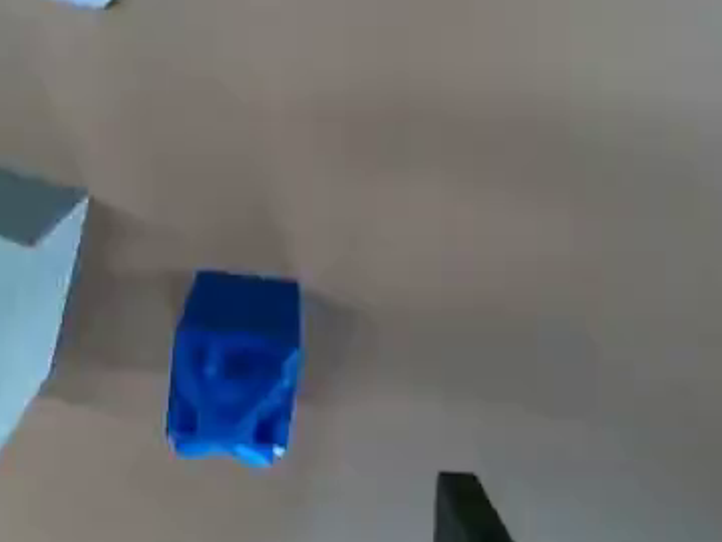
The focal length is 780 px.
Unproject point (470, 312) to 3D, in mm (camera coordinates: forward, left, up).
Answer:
(352, -46, -17)

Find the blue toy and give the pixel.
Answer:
(237, 364)

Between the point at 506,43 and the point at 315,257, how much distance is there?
0.383 feet

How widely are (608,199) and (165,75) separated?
7.53 inches

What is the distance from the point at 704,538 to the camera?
40.1 cm

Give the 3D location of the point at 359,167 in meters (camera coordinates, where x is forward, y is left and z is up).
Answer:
(0.326, 0.001, 0.043)

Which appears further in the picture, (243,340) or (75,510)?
(75,510)

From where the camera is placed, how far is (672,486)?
15.34 inches

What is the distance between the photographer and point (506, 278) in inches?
13.70

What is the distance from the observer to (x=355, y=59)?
31.1 cm

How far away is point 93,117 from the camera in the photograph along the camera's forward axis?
308 mm

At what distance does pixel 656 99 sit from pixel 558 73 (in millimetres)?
42

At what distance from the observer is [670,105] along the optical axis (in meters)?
0.331

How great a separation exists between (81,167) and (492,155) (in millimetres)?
172

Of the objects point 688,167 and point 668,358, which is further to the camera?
point 668,358

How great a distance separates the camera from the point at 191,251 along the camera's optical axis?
13.02 inches

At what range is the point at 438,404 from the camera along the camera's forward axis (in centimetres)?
36.5
